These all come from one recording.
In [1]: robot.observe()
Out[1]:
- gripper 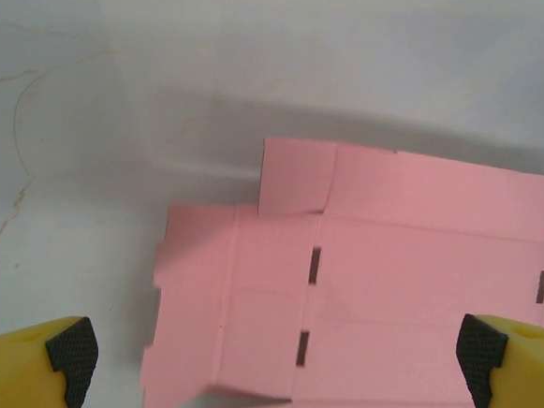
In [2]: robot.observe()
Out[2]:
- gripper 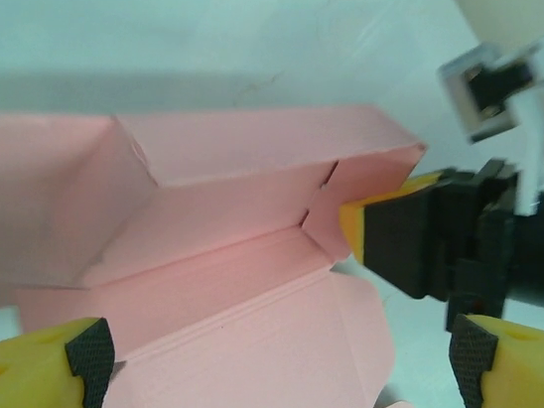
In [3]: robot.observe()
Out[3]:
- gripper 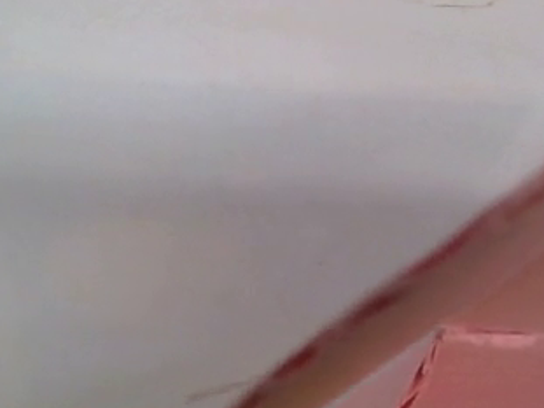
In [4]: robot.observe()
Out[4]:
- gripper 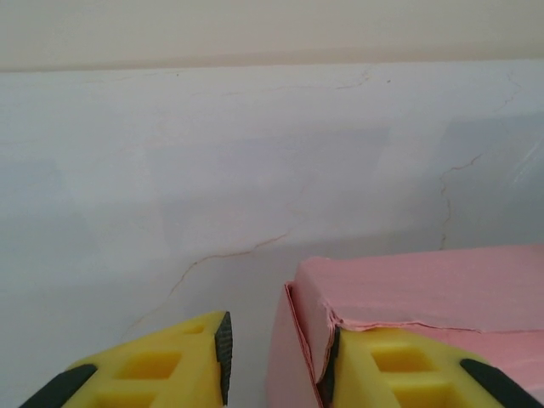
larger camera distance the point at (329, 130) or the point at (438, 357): the point at (329, 130)
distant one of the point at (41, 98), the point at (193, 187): the point at (41, 98)
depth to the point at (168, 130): 327 mm
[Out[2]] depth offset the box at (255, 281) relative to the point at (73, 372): 157 mm
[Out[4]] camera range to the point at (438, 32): 480 mm
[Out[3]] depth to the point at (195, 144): 268 mm
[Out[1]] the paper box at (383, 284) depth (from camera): 208 mm
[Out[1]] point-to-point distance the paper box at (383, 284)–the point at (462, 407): 91 mm
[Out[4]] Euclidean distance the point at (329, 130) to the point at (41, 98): 305 mm
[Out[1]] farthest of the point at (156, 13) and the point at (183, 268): the point at (156, 13)
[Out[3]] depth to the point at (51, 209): 235 mm
